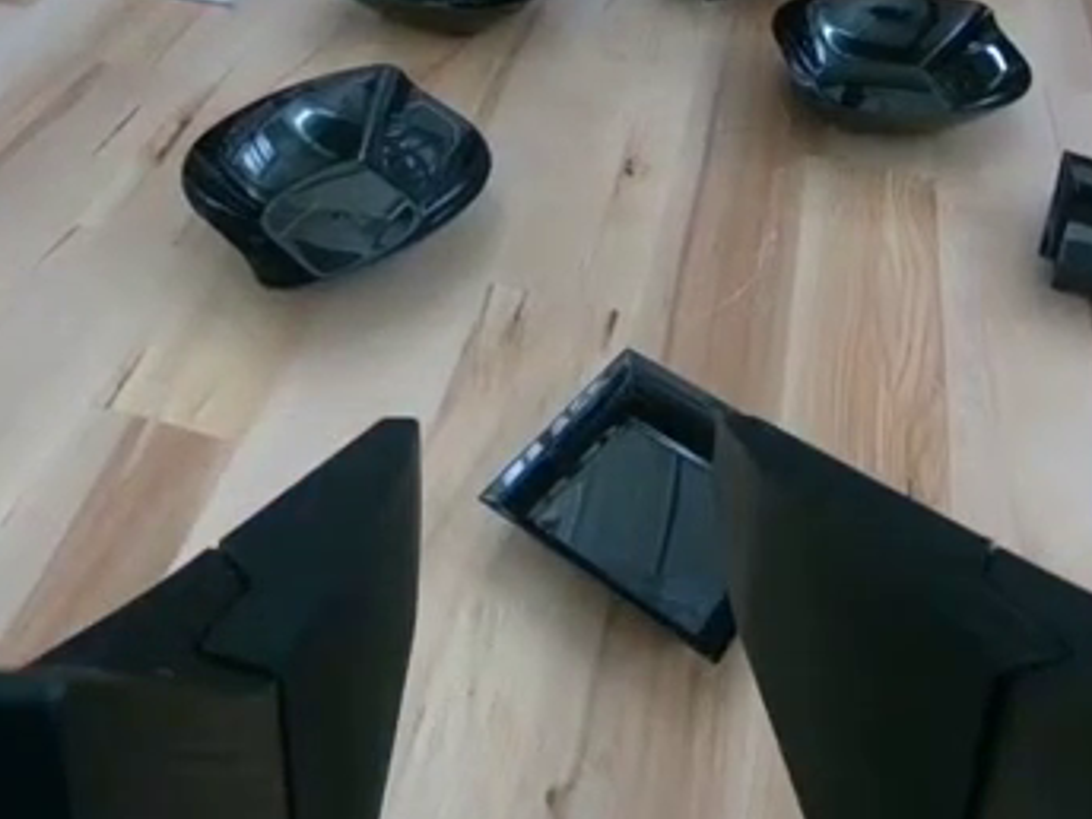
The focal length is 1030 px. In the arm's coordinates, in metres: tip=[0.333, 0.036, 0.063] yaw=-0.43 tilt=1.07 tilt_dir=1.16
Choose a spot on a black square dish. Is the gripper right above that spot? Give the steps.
Black square dish: at (623, 490)
Going straight down, the gripper lands at: (560, 798)
Error right in the picture: about 0.018 m
Error up in the picture: about 0.068 m
Picture right, in the arm's axes = (cos(yaw), sin(yaw)) = (cos(-0.43), sin(-0.43)) = (0.909, -0.417)
Picture up, in the arm's axes = (-sin(yaw), cos(yaw)) = (0.417, 0.909)
Move = error right * picture right + error up * picture up = 0.018 * (0.909, -0.417) + 0.068 * (0.417, 0.909) = (0.045, 0.054) m
New position = tip + move = (0.333, 0.036) + (0.045, 0.054) = (0.378, 0.090) m
Length of the move = sqrt(0.045^2 + 0.054^2) = 0.070 m
Lined up (within 0.02 m)? 0.070 >= 0.02, so no
